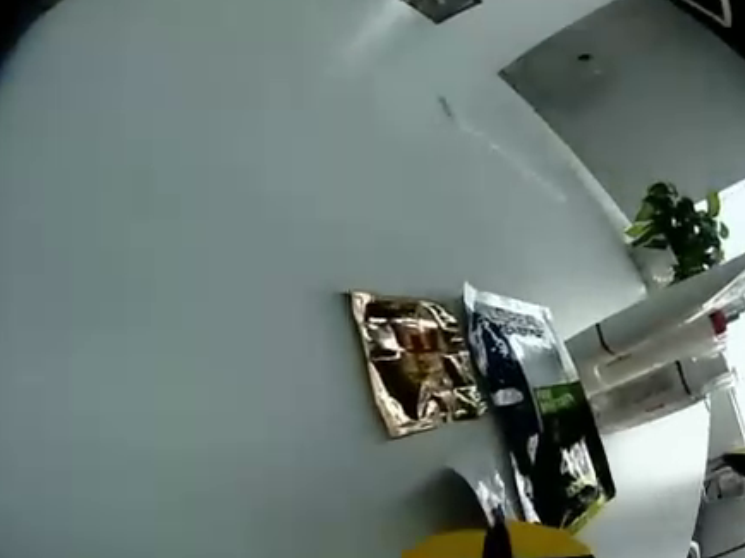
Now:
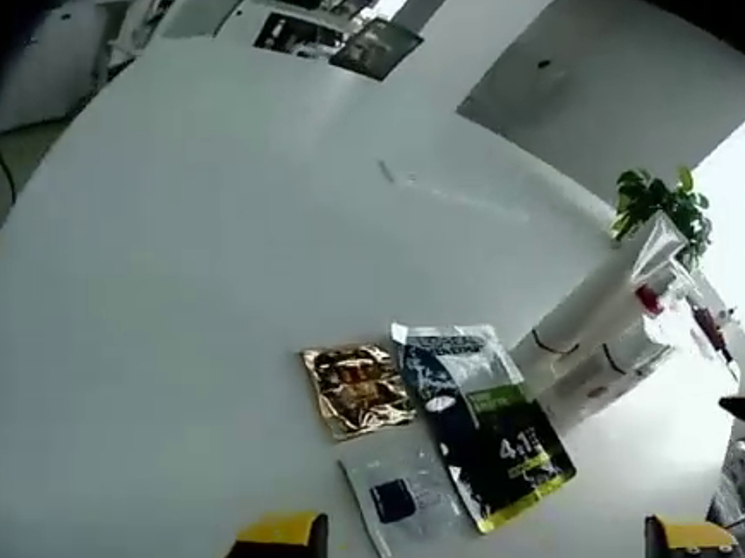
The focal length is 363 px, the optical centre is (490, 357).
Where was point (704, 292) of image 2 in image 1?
hidden
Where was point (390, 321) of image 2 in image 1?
[461, 281]
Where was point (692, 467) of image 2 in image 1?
[680, 497]
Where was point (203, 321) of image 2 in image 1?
[208, 215]
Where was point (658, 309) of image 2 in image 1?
[722, 335]
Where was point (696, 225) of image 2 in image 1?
[712, 253]
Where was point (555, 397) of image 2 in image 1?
[610, 405]
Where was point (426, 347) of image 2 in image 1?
[495, 321]
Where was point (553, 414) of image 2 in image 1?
[602, 424]
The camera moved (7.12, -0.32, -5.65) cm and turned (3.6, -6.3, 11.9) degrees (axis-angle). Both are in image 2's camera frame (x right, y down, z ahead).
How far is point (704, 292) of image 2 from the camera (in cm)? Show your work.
Match in image 1: hidden, so can't triangulate
Estimated depth: about 212.4 cm
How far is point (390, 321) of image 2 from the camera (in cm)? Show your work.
Match in image 1: (461, 281)
Lens distortion: small
With the camera's turn undone = (461, 281) rotated by (-3.6, 6.3, -11.9) degrees = (488, 308)
Parallax in x = 488 - 390 = 98 px
Pixels from centre = 488 - 490 = -2 px
Depth = (focal length * move right - pixels from centre * move ahead) / parallax = (363 * 7.12 - (-2) * (-5.65)) / 98 = (2584.56 - 11.3) / 98 = 2573.26 / 98 = 26.3 cm
